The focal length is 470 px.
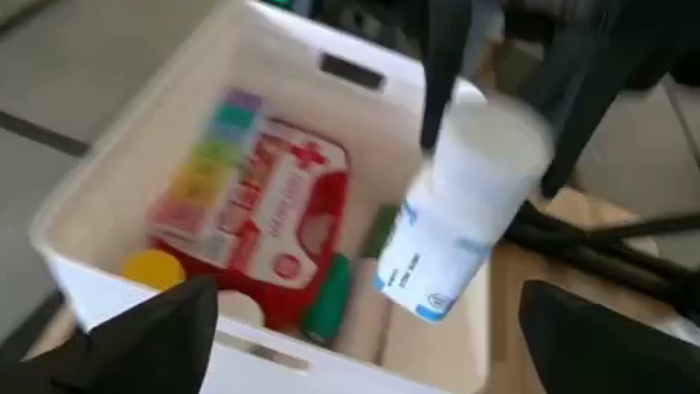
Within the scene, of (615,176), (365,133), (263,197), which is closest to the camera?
(263,197)

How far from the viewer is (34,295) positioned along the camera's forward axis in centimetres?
123.8

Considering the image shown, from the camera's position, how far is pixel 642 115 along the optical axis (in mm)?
3197

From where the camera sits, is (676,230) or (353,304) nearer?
(353,304)

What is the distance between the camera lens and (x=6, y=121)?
1608mm

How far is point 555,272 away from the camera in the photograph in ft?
2.297

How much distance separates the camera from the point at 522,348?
23.31 inches

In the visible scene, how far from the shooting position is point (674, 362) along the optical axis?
68mm

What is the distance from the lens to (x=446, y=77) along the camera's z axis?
0.174 meters

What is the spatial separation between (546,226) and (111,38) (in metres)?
2.047

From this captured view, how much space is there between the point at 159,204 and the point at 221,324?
20.1 centimetres

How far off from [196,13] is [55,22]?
0.646 m

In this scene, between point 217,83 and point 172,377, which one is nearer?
point 172,377

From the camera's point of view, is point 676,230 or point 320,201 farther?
point 676,230

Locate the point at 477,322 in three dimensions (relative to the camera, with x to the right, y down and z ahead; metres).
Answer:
(0.087, 0.086, 0.323)

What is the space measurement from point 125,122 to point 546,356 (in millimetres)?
335

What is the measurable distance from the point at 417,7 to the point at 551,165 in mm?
85

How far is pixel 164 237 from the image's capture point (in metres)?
0.427

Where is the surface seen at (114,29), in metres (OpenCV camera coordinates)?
(-1.066, -0.753, 2.114)

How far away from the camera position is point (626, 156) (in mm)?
2775

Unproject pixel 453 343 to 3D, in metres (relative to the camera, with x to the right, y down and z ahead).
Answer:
(0.075, 0.107, 0.340)

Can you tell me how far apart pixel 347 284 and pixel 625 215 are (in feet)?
1.909

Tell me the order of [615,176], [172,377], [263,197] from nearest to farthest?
[172,377] → [263,197] → [615,176]
